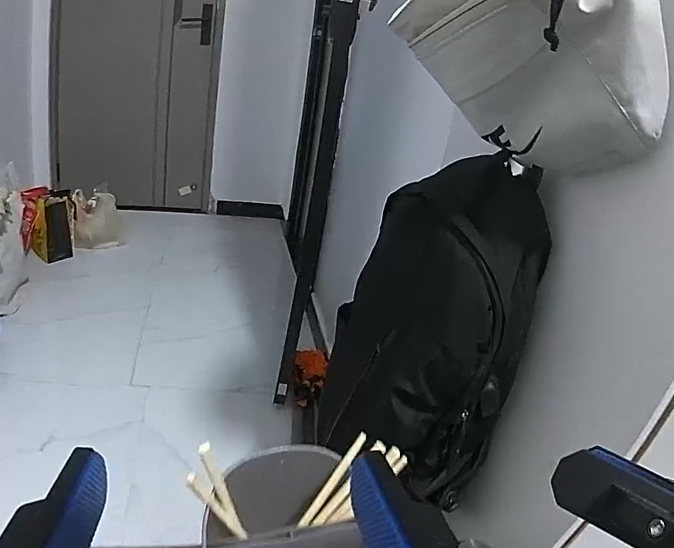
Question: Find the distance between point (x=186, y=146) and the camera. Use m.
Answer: Close to 2.297 m.

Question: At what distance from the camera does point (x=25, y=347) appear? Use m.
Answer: About 1.152 m from the camera.

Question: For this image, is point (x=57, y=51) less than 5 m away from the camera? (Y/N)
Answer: Y.

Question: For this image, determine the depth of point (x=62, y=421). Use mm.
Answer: Roughly 947 mm.

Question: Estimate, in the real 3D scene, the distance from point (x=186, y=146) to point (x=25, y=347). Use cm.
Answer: Around 144.5 cm.

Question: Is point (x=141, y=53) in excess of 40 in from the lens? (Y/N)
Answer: Y.

